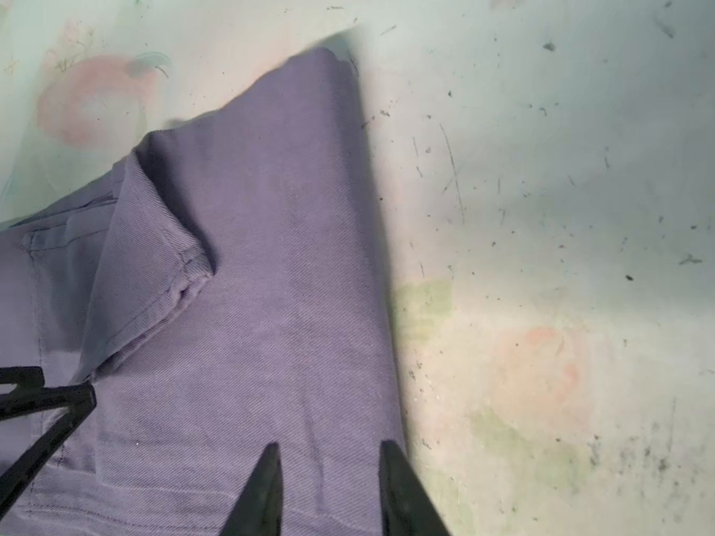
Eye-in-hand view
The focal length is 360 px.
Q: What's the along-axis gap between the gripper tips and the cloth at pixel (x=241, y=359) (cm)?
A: ~10 centimetres
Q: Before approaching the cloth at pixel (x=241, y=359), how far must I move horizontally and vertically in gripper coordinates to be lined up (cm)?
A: 5 centimetres left, 6 centimetres down
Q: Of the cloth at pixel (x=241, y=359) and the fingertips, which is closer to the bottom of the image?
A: the fingertips
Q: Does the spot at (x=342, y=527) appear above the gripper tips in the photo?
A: no
